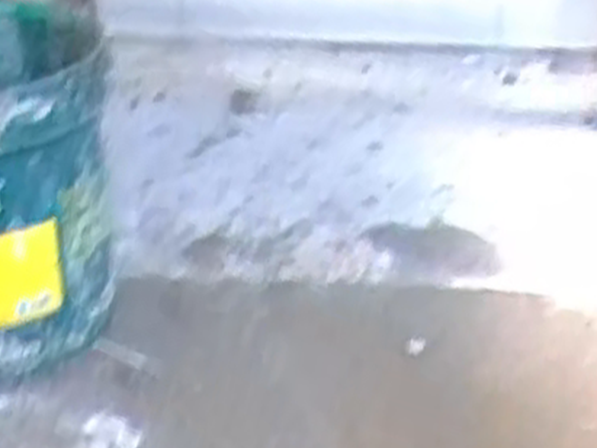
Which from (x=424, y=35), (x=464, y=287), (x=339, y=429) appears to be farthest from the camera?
(x=424, y=35)

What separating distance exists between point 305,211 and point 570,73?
0.64 metres

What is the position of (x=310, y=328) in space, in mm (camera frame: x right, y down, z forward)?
(13, 114, 1238)

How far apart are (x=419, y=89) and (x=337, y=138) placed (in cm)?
37.1

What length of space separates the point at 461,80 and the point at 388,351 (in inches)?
31.84

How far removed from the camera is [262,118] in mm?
1701

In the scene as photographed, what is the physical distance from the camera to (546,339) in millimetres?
1244

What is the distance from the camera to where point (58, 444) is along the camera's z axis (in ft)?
3.48

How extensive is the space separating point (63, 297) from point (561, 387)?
0.52 meters

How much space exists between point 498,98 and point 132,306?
35.41 inches

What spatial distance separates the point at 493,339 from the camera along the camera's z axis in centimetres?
125.6

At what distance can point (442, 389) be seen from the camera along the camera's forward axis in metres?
1.15

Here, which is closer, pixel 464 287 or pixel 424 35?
pixel 464 287

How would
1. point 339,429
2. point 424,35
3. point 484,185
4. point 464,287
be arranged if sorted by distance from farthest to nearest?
point 424,35 → point 484,185 → point 464,287 → point 339,429

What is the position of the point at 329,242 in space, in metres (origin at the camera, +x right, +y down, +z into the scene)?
(0.039, 0.023, 1.445)

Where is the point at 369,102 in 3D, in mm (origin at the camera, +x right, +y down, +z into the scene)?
(110, -187, 1726)

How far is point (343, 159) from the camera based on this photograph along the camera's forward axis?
1598 millimetres

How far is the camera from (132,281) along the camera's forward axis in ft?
4.27

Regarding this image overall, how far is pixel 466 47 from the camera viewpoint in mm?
1781

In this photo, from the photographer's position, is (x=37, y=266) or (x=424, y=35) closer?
(x=37, y=266)

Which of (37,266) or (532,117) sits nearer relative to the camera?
(37,266)

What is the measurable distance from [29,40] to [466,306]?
1.882ft

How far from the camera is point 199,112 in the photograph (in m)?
1.68
